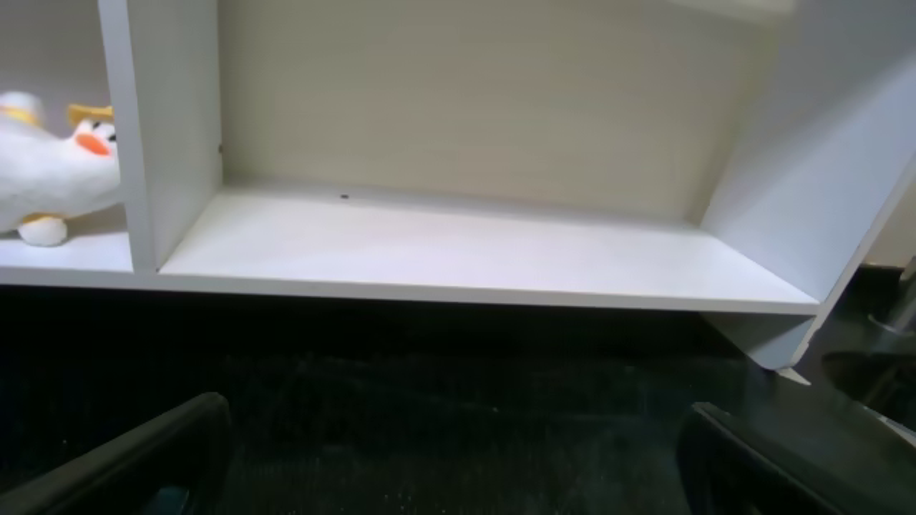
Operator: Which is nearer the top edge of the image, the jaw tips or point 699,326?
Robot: Point 699,326
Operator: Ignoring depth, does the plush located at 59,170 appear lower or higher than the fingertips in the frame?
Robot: Higher
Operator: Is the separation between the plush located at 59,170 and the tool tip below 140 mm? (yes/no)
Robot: No
